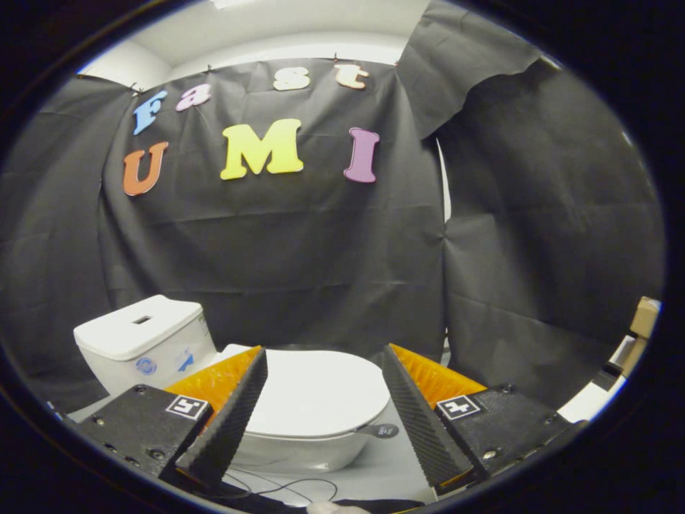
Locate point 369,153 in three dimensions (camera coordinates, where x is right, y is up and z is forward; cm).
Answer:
(13.9, 56.9, 100.0)

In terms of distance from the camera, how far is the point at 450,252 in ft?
3.198

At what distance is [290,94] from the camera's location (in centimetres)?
88.1

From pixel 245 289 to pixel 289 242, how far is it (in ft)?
1.140

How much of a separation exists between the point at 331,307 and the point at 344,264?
26.2 centimetres

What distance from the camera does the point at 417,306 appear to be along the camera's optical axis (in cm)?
107.4

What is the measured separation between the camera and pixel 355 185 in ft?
3.392

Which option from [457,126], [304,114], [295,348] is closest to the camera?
[457,126]

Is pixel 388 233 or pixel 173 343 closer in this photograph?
pixel 173 343

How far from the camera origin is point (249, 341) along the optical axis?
1.099 meters

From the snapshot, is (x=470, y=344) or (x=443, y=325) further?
(x=443, y=325)

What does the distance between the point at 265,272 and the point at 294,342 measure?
0.468 metres

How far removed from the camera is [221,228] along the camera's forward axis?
38.35 inches

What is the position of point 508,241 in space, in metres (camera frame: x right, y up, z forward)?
(0.558, 0.061, 0.619)

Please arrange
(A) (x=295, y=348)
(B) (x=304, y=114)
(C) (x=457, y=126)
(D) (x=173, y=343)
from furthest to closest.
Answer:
(A) (x=295, y=348) > (B) (x=304, y=114) > (C) (x=457, y=126) > (D) (x=173, y=343)

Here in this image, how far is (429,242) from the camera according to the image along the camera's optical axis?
102.3 cm

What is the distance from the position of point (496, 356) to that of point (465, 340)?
221 mm

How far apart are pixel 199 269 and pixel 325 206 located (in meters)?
0.721

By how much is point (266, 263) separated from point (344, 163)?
0.658 m

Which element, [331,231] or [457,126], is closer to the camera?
[457,126]

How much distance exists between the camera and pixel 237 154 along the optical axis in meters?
0.908

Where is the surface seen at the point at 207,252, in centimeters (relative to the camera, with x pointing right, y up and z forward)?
(-65.8, 2.9, 98.5)

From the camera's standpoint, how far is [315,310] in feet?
3.717
